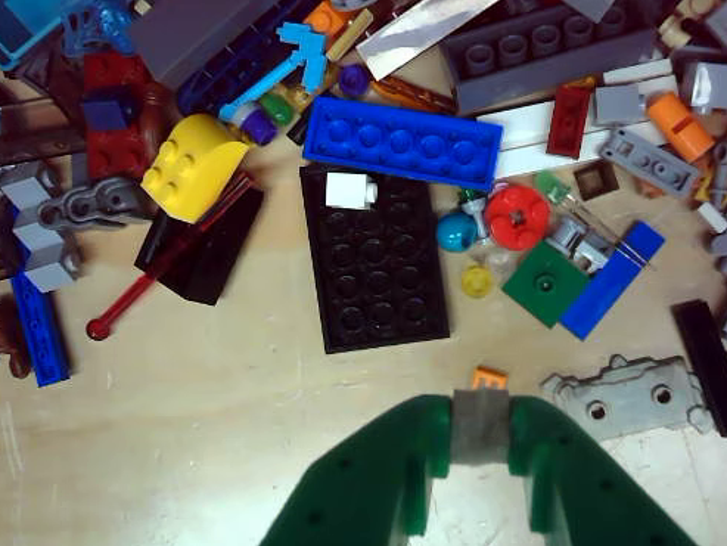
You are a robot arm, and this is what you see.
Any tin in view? No
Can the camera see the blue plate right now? Yes
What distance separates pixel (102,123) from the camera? Around 21.5 cm
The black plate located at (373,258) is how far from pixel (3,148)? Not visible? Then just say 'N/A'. Around 17.2 cm
